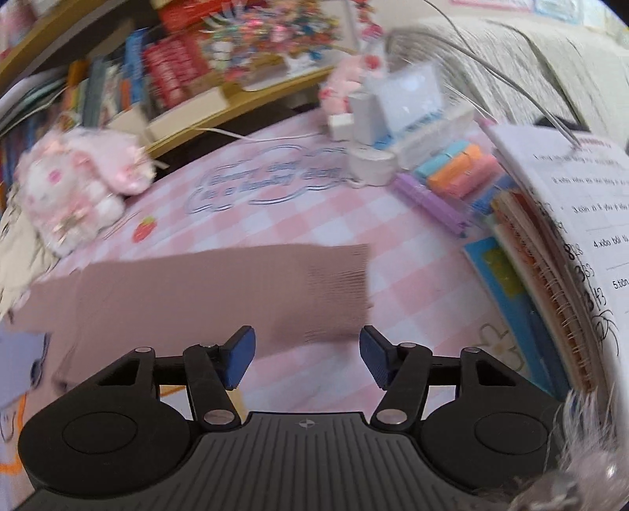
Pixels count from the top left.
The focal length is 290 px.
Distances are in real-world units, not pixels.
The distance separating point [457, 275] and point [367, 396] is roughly 10.0 cm.
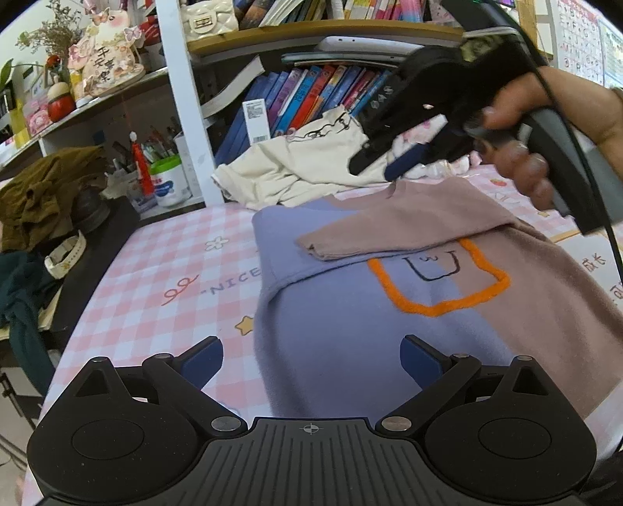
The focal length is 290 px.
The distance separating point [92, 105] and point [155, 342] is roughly 54.9 cm.
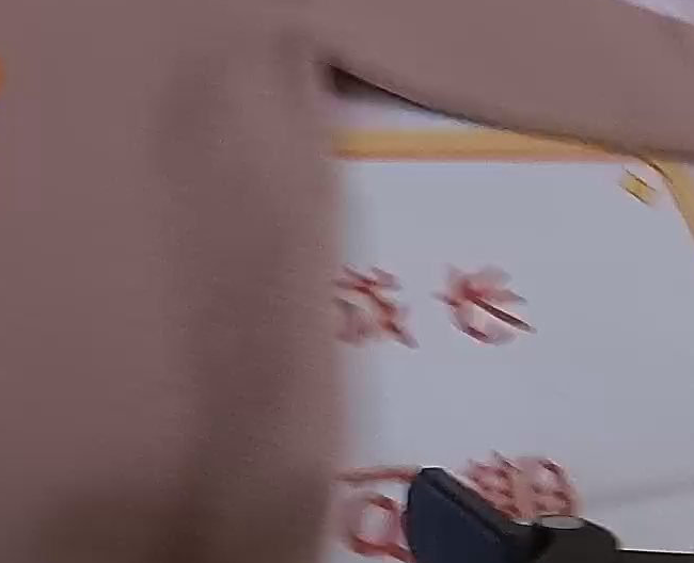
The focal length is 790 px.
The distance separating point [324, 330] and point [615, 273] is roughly 10.0 cm.
